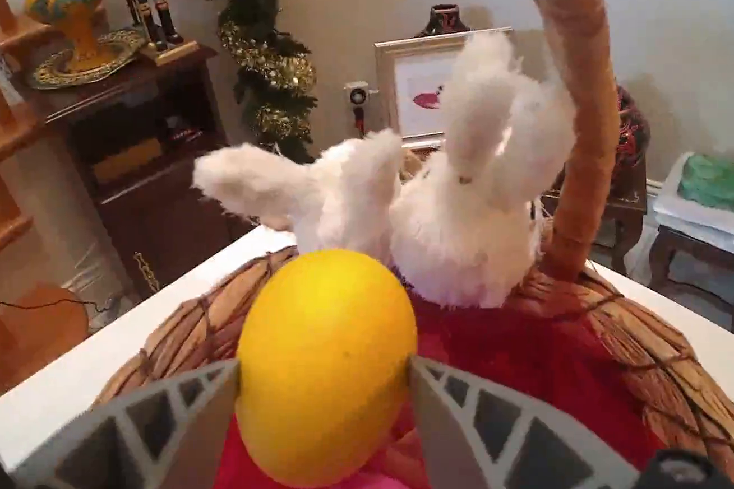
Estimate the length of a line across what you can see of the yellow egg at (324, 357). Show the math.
Physical size ≈ 5.5 cm
Opposite edges: (300, 488), (345, 249)
Size in pixels = √((345 - 300)² + (488 - 249)²) = 243 px
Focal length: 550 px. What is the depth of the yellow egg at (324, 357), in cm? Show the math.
Depth = focal length · physical size / size in pixels = 550 · 5.5 / 243 = 12.4 cm
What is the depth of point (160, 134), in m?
1.097
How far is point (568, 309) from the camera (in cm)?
19.9
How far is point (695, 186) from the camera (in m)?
1.078
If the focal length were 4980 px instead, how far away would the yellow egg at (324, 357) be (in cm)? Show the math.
Depth = focal length · physical size / size in pixels = 4980 · 5.5 / 243 = 112.7 cm
